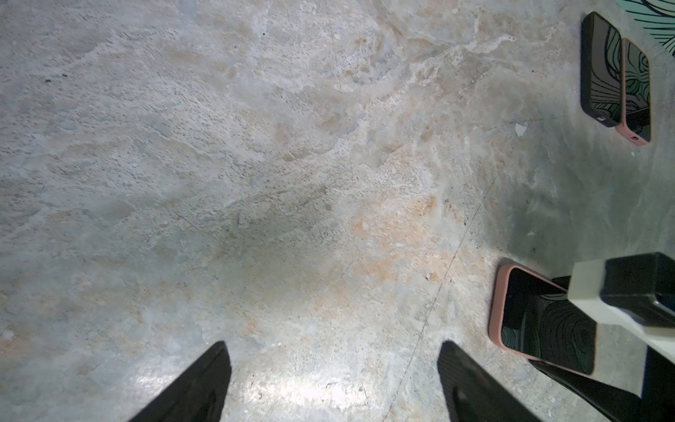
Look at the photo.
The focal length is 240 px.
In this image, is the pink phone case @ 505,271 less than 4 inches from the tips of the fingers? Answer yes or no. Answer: No
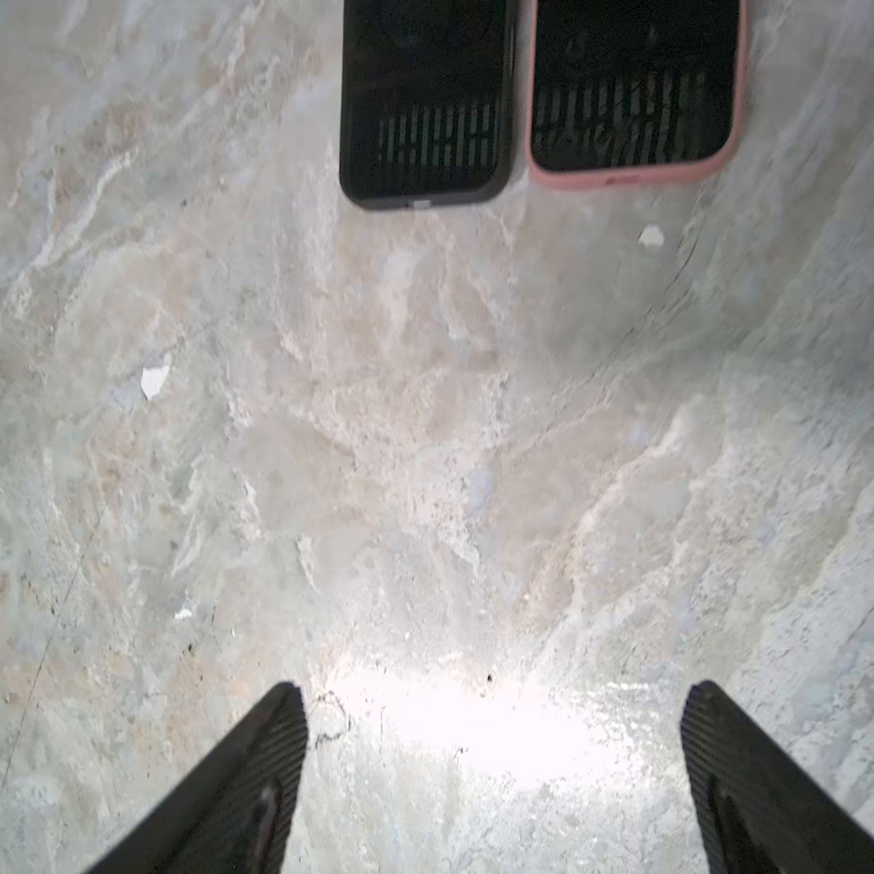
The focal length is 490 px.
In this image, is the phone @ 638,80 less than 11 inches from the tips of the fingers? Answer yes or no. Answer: Yes
